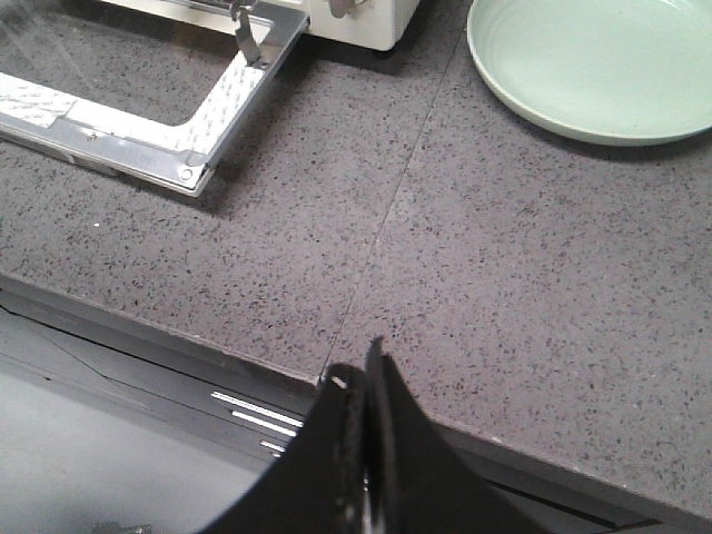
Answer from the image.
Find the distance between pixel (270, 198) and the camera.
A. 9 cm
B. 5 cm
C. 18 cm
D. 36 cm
D.

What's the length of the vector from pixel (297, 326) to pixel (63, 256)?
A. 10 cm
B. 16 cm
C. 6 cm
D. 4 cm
B.

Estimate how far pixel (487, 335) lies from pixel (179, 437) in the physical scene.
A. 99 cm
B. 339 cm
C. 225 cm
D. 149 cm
A.

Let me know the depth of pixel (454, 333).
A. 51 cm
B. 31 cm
B.

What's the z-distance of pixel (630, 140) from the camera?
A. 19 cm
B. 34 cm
B.

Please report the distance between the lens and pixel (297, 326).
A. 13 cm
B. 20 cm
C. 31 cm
C.

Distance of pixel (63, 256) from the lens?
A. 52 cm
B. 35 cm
B.

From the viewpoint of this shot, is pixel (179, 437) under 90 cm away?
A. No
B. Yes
A.

